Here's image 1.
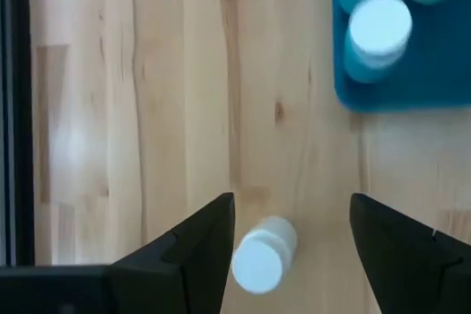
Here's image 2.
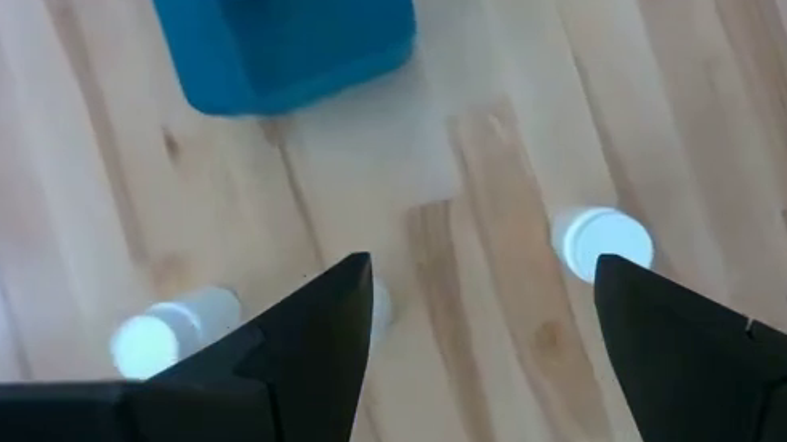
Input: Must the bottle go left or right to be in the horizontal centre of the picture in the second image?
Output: Left
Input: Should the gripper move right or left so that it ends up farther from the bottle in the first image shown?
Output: Left
